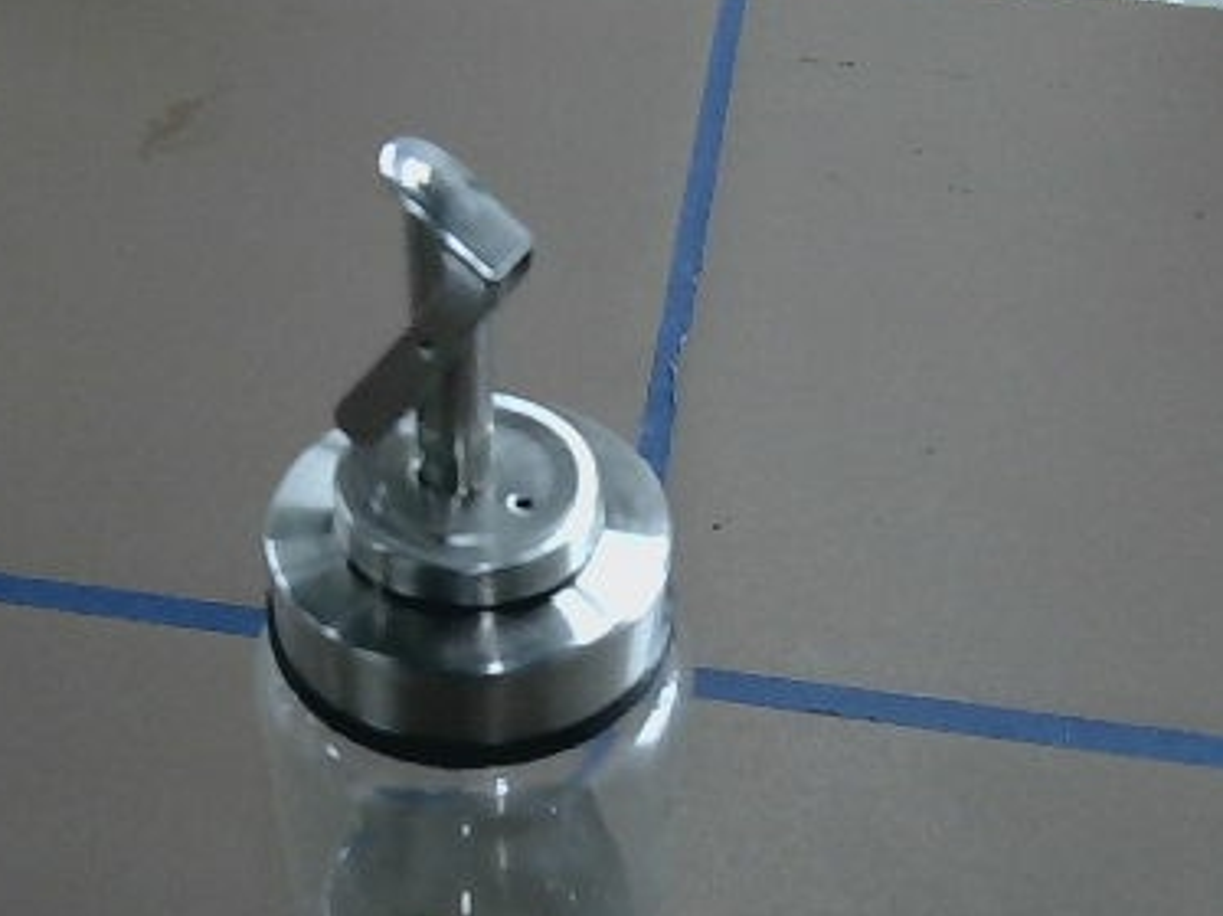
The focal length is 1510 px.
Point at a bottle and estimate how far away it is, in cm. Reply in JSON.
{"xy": [469, 682], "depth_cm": 18.2}
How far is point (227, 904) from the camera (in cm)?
34.3
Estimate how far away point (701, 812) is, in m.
0.36
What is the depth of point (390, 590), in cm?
18.4
